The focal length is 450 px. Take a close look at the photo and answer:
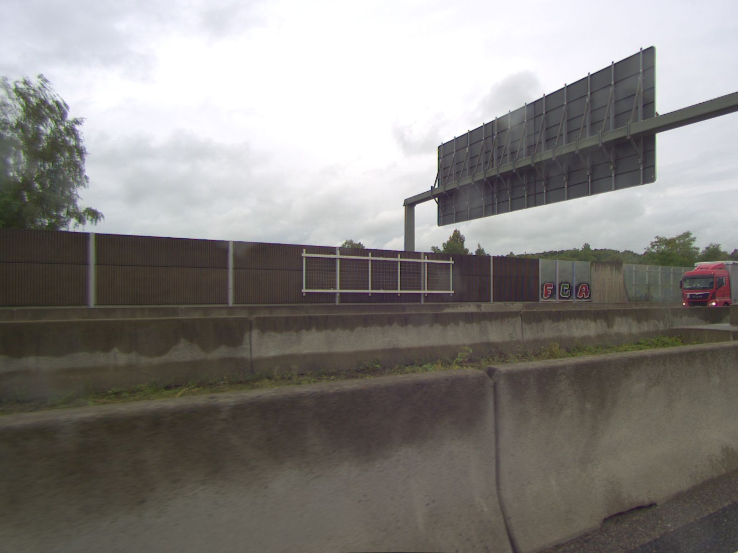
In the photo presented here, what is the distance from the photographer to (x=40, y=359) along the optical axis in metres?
6.19

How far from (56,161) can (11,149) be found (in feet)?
8.97

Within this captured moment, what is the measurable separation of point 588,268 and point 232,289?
93.1ft

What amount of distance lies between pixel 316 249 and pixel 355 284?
311 cm

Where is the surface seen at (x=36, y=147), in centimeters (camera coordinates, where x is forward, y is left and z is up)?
(3665, 2532, 949)

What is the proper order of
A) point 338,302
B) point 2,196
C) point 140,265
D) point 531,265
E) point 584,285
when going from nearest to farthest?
point 140,265 → point 338,302 → point 2,196 → point 531,265 → point 584,285

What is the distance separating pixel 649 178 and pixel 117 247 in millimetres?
22953

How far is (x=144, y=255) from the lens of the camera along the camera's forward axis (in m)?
22.5

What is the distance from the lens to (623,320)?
11928mm

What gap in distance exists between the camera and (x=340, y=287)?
87.6 ft

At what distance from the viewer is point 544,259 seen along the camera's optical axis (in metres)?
35.0

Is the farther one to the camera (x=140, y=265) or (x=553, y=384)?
(x=140, y=265)

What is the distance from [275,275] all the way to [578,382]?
23293 millimetres

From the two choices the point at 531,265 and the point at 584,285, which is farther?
the point at 584,285

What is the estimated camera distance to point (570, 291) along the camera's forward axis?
36199 millimetres

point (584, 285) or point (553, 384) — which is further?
point (584, 285)

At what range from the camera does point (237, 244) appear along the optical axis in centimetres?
2443

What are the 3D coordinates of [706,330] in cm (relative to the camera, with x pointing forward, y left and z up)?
(1107, -865, -132)

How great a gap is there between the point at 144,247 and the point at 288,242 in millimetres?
7024

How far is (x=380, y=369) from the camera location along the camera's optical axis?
794cm

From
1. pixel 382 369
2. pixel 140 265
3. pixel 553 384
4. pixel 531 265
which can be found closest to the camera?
pixel 553 384

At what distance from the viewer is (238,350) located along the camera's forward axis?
24.1ft

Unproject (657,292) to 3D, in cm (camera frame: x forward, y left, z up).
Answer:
(4061, -2687, -141)
